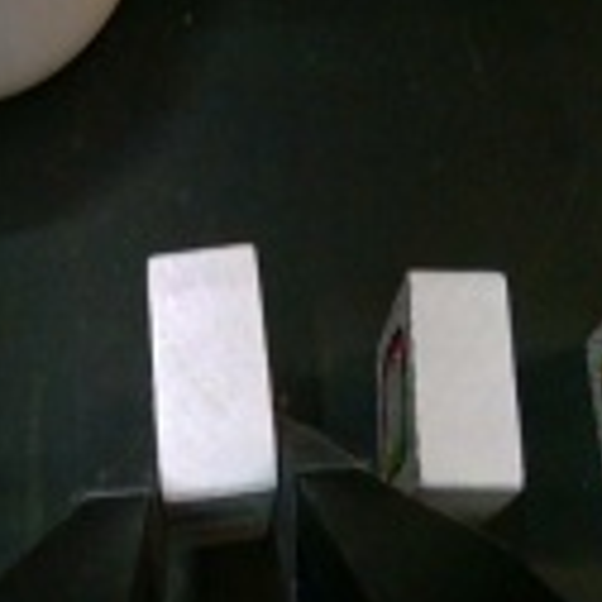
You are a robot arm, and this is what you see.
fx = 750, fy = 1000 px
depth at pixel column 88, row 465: 7.9 inches
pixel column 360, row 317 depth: 8.8 inches
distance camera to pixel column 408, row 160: 9.5 inches
